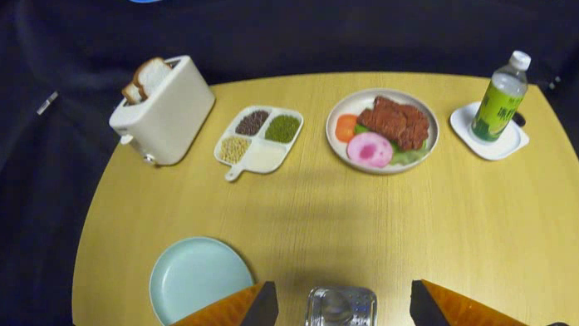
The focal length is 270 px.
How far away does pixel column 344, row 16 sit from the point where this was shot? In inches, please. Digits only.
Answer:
18.9
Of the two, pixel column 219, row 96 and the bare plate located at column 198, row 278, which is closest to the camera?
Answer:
bare plate located at column 198, row 278
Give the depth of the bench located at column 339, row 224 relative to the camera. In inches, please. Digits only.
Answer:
15.2
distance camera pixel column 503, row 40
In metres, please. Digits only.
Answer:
0.422
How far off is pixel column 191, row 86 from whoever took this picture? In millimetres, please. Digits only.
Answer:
547
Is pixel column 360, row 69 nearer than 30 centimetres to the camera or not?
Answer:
no
